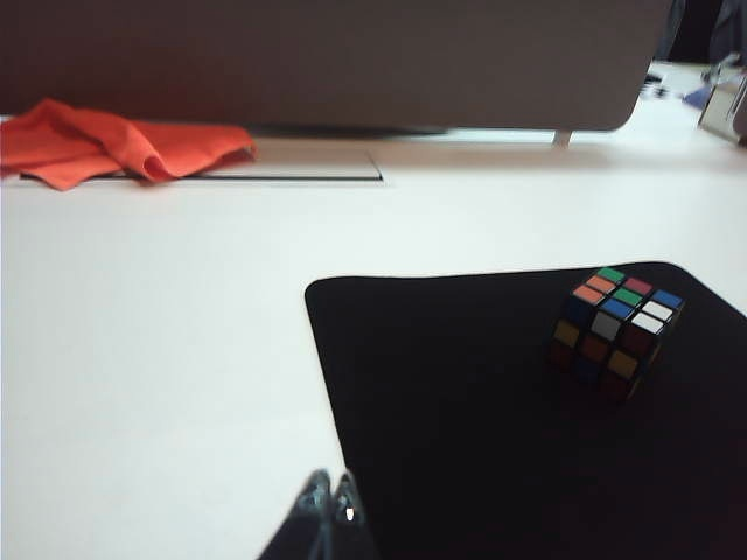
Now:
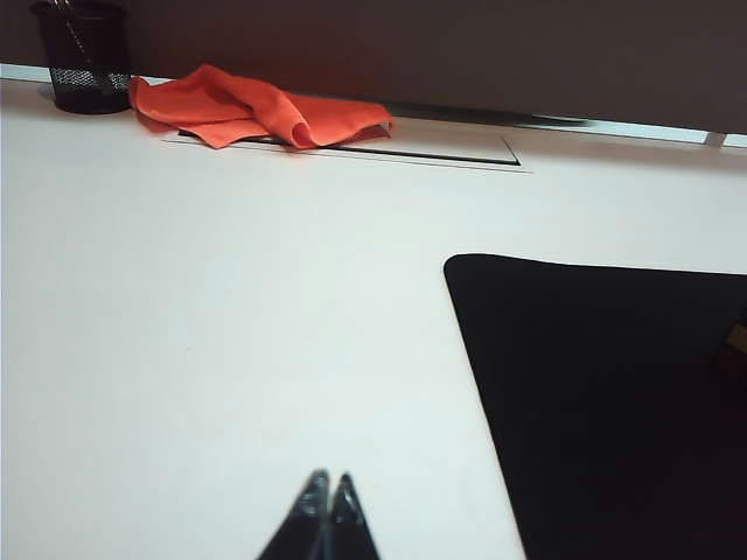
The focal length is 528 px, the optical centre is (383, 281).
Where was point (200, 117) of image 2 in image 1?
[43, 156]
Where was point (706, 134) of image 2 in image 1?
[554, 133]
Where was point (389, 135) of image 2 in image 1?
[252, 159]
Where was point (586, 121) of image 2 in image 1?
[447, 131]
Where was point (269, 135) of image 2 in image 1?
[121, 170]
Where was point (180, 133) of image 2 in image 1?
[21, 177]
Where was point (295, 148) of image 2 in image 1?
[151, 182]
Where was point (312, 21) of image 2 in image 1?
[158, 49]
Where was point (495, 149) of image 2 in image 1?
[360, 166]
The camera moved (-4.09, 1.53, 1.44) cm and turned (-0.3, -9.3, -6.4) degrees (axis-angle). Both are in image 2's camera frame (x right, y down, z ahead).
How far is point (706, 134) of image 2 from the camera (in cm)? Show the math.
Same point in image 1: (554, 133)
Lens distortion: small
Corrected for the turn = (554, 133) rotated by (0.3, 9.3, 6.4) degrees = (672, 146)
Disparity in x = 672 − 706 = -34 px
Pixels from centre = 672 − 383 = 289 px
Depth = (focal length × move right − pixels from centre × move ahead) / disparity = (528 × (-4.09) − 289 × 1.44) / (-34) = (-2159.52 − 416.16) / (-34) = -2575.68 / (-34) = 75.8 cm
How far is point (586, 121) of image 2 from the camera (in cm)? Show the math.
Same point in image 1: (447, 131)
Lens distortion: small
Corrected for the turn = (447, 131) rotated by (0.3, 9.3, 6.4) degrees = (554, 136)
Disparity in x = 554 − 586 = -32 px
Pixels from centre = 554 − 383 = 171 px
Depth = (focal length × move right − pixels from centre × move ahead) / disparity = (528 × (-4.09) − 171 × 1.44) / (-32) = (-2159.52 − 246.24) / (-32) = -2405.76 / (-32) = 75.2 cm
